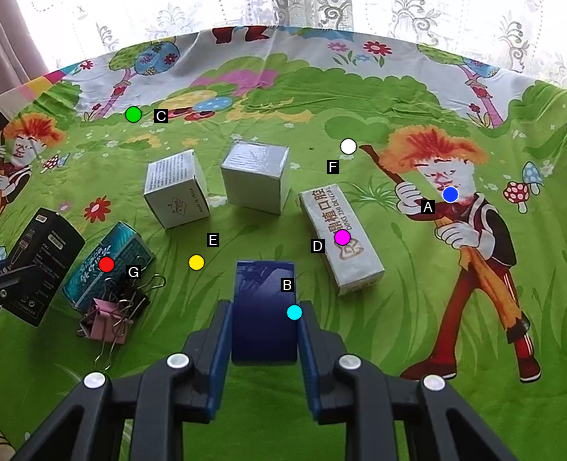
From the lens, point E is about 193 mm away.
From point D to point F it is 124 mm.
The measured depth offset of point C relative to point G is 202 mm.
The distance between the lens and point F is 263 mm.
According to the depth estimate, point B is 116 mm from the camera.
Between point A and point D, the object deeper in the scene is point A.
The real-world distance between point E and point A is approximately 219 mm.
